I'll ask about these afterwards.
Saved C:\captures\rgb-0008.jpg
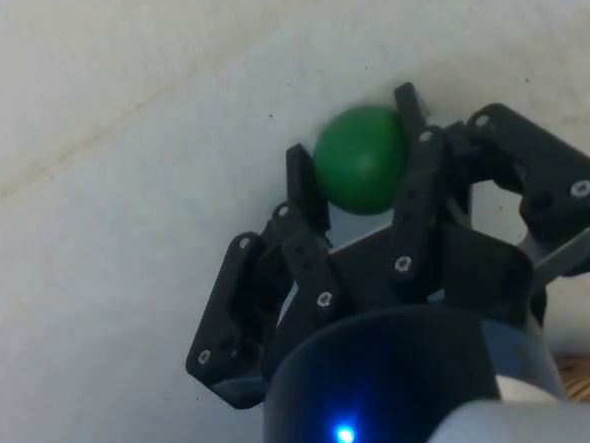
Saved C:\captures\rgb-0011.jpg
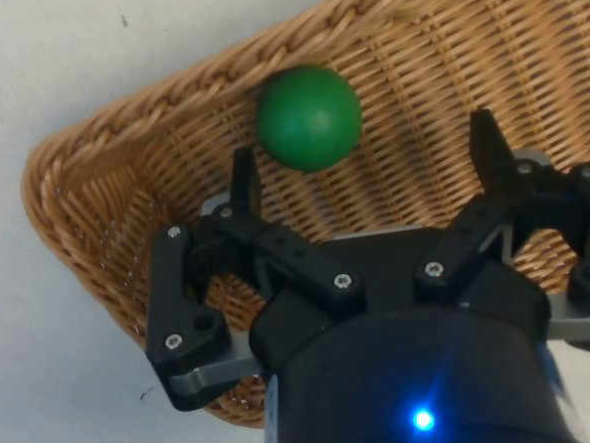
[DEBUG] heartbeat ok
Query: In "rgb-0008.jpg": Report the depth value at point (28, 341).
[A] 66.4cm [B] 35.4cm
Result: [B] 35.4cm
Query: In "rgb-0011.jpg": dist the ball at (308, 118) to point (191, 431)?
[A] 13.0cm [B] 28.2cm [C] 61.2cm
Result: [B] 28.2cm
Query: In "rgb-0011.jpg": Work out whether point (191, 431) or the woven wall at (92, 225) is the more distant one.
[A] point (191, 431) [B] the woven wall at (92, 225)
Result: [A] point (191, 431)
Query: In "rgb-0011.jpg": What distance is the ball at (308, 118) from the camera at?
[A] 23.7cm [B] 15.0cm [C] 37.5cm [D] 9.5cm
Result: [A] 23.7cm
